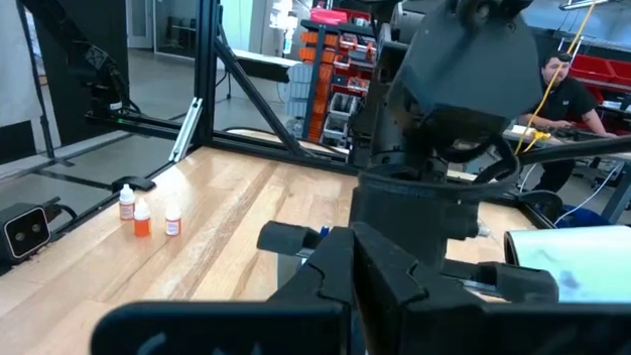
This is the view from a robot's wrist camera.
How much farther off is the point at x=598, y=64 than the point at x=32, y=84 in metres?

1.38 metres.

Determine whether the point at x=475, y=36 is located at a distance greater than 0.1 metres from the camera. Answer yes or no.

Yes.

Does the point at x=458, y=211 appear closer to the camera than the point at x=44, y=56 in this picture? Answer yes or no.

Yes.

Need depth of the point at x=293, y=109 from the camera. Give it in metres.

2.79 metres.

What's the distance to the point at x=527, y=300 from the camera position in metres?

0.18 metres.

need distance the point at x=293, y=109 to the point at x=32, y=84
Give it in metres.

1.76 metres.

How far are the point at x=475, y=36 and the point at x=458, y=211 from each other in metres?

0.09 metres.

